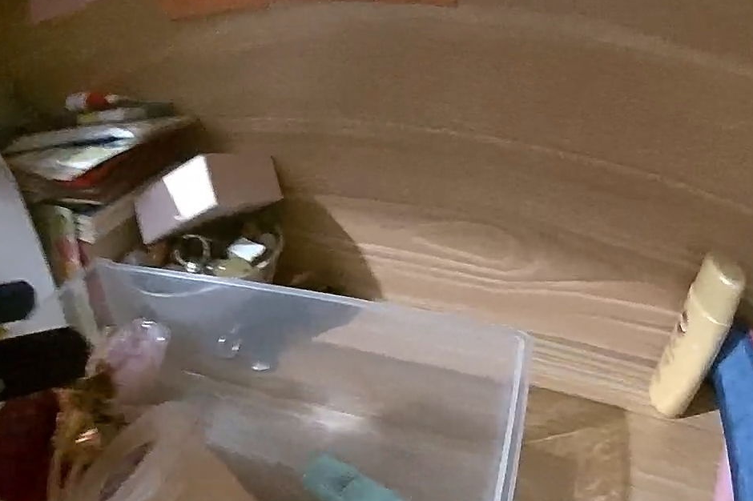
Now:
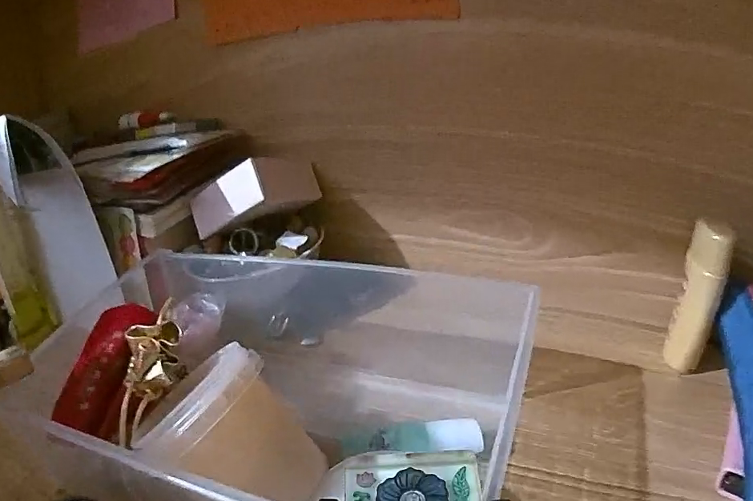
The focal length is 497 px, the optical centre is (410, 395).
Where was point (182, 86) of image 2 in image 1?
[135, 65]
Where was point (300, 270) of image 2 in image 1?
[255, 292]
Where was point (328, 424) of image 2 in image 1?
[283, 471]
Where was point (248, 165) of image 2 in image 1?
[200, 162]
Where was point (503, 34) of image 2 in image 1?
[506, 27]
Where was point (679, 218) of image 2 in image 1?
[682, 247]
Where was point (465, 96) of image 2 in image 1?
[455, 94]
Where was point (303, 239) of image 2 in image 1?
[259, 249]
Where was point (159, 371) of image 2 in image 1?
[91, 435]
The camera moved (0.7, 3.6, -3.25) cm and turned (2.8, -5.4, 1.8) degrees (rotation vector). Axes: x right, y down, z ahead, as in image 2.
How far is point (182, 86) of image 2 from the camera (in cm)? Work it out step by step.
Same point in image 1: (135, 65)
Lens distortion: too large to triangulate
Depth ≈ 33.2 cm
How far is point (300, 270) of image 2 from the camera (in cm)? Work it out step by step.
Same point in image 1: (255, 292)
Lens distortion: too large to triangulate
Depth ≈ 27.5 cm
